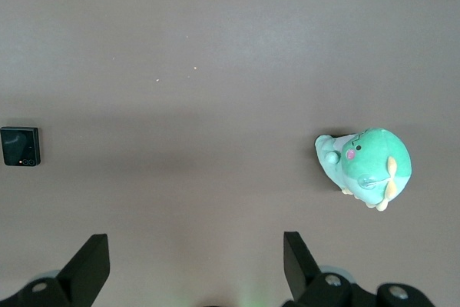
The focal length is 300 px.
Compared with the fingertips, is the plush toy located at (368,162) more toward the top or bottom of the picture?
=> The plush toy located at (368,162) is closer to the top edge than the fingertips.
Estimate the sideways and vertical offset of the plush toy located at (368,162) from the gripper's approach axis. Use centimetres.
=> You'd move 25.2 cm to the right and 2.6 cm down.
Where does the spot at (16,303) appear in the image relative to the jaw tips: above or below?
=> The spot at (16,303) appears below the jaw tips in the image.
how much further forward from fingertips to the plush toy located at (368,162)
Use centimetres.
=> I'd say 29.3 cm.
